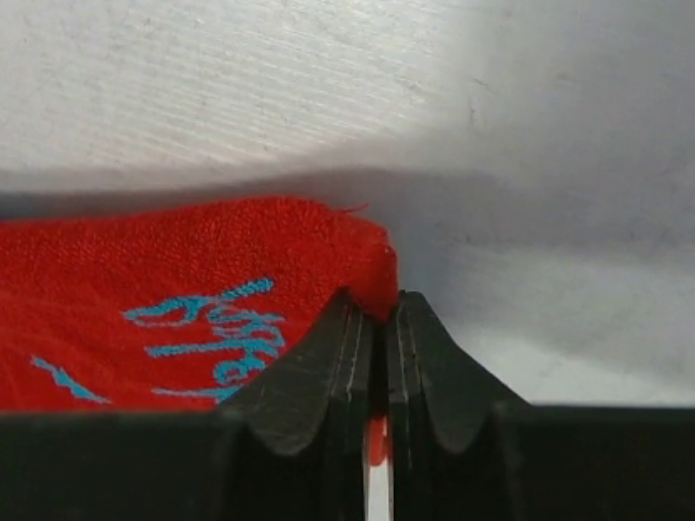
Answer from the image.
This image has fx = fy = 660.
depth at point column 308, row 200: 166 mm
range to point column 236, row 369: 194 mm
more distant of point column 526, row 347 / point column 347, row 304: Point column 526, row 347
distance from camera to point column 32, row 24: 155 mm
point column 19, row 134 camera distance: 186 mm
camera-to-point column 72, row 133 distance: 178 mm
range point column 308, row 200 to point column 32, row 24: 77 mm
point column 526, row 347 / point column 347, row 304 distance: 71 mm
